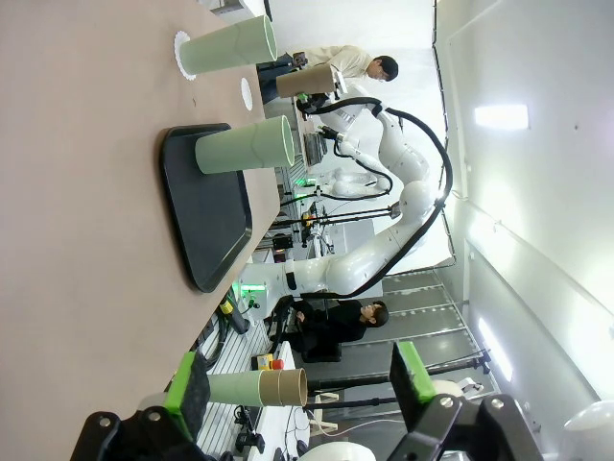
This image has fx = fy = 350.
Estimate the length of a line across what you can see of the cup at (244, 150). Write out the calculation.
Actual size ≈ 6.9 cm
Endpoints: (239, 128), (249, 168)
Size in pixels = √((249 - 239)² + (168 - 128)²) = 41 px
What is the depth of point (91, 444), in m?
0.08
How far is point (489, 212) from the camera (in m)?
3.36
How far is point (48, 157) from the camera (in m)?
0.25
